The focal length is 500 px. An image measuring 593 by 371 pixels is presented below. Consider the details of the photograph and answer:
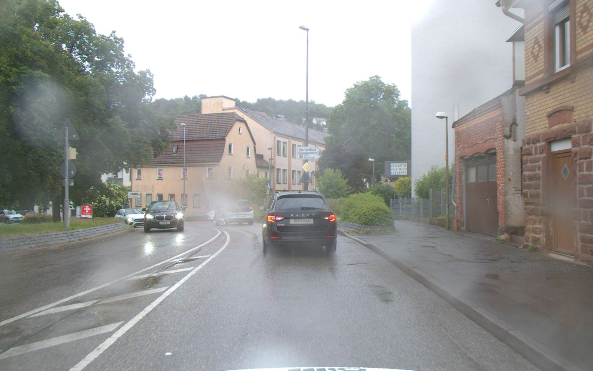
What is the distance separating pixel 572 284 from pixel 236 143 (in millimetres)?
53717

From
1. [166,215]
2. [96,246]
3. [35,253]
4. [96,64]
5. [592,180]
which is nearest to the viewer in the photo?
[592,180]

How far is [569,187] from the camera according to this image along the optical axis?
33.7ft

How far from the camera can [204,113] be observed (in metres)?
73.1

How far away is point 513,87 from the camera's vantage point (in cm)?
1322

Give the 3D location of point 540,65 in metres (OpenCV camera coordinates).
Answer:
(5.41, -2.53, 11.29)

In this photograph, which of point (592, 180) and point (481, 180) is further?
point (481, 180)

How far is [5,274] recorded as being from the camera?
922 centimetres

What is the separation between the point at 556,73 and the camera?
34.0 ft

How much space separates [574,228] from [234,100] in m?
67.4

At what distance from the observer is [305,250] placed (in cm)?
1084

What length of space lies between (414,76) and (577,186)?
67.7 ft

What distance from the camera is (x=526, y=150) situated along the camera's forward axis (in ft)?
39.0

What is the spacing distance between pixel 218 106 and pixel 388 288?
66705 mm

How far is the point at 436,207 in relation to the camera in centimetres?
2104

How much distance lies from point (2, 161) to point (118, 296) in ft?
49.8

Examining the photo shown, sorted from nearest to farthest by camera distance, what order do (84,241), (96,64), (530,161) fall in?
(530,161), (84,241), (96,64)

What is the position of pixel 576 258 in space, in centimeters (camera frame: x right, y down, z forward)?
(538, 141, 974)

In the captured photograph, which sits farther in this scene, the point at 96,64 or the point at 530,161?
the point at 96,64

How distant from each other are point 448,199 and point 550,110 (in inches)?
290

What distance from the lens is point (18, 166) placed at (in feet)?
68.4

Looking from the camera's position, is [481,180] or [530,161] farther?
[481,180]

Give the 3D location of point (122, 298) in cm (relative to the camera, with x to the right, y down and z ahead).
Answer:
(-250, 155, 697)
